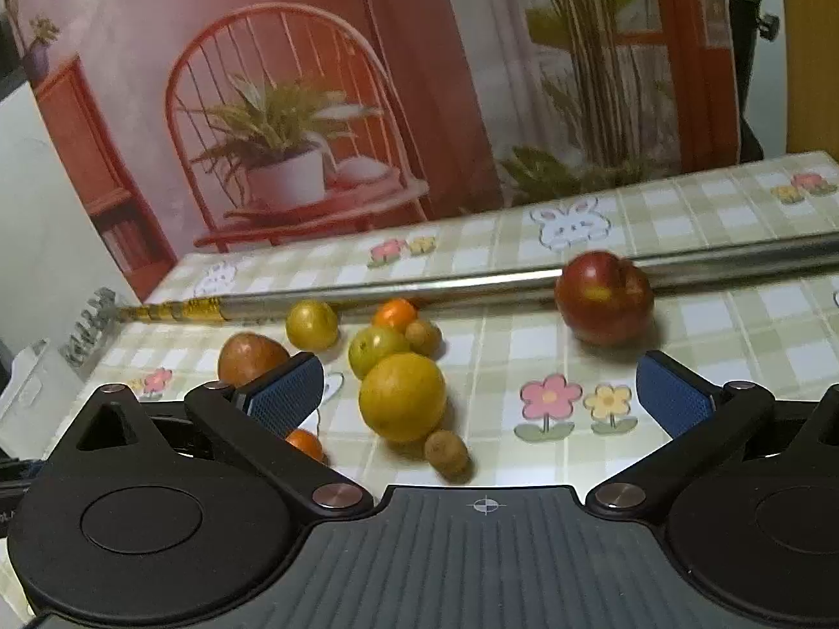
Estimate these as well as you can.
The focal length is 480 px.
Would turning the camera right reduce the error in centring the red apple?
Yes.
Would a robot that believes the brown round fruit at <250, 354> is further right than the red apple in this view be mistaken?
Yes.
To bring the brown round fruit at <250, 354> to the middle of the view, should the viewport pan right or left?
Left.
